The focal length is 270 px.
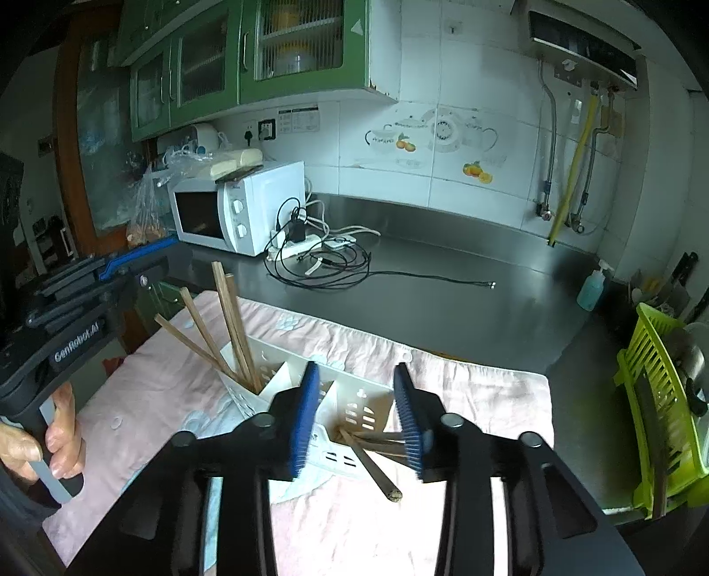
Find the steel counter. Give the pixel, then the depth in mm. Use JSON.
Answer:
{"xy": [443, 288], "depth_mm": 681}

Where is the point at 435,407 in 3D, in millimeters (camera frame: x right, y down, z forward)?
(30, 38, 90)

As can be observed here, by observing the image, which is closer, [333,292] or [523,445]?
[523,445]

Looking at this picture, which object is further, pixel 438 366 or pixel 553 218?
pixel 553 218

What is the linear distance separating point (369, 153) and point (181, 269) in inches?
33.56

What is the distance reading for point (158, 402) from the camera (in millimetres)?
354

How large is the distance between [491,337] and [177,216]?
3.536 feet

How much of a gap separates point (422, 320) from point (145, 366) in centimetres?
59.0

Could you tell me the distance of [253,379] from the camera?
281 millimetres

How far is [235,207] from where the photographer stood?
0.684 m

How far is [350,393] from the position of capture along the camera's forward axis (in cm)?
27.3

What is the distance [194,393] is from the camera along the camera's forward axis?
1.254 feet

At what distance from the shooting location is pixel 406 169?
2.680 ft

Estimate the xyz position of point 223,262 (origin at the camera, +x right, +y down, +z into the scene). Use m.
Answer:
(-0.410, -0.124, 0.780)

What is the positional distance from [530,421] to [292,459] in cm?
43.5

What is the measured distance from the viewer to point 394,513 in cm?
25.4

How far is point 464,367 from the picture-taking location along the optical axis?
1.454 feet

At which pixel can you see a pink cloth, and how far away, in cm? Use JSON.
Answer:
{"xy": [169, 399], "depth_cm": 36.3}
